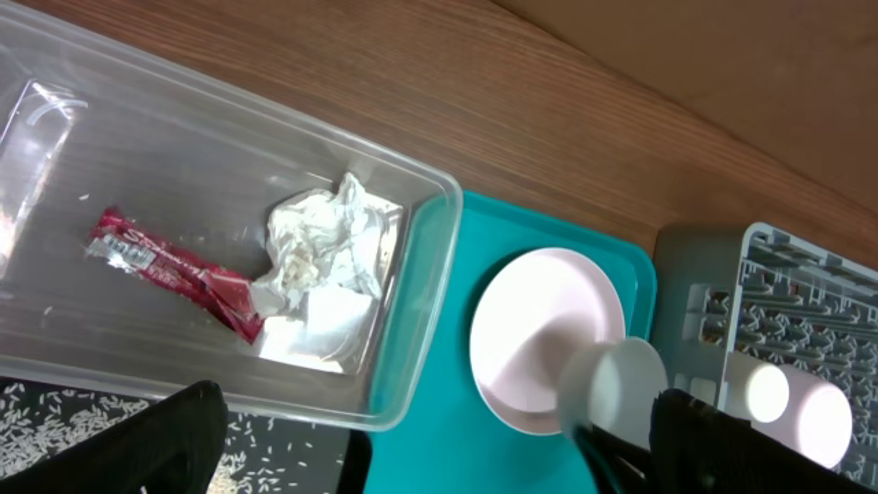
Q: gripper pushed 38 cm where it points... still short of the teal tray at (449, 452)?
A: No
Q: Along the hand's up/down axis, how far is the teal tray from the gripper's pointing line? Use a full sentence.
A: To line the gripper up with the teal tray in its own frame, it must move 29.2 cm down.
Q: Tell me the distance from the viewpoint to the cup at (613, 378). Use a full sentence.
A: In this image, the depth of the cup at (613, 378) is roughly 38.5 cm.
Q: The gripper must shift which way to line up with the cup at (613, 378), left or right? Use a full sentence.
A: The lateral correction needed for the cup at (613, 378) is to the right.
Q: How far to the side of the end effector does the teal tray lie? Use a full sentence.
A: Compared with the fingertips, the teal tray sits off to the side by 0.8 cm right.
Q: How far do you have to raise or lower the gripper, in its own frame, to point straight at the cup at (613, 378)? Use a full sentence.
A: The gripper's vertical error to the cup at (613, 378), expressed in its own frame, is 19.9 cm down.
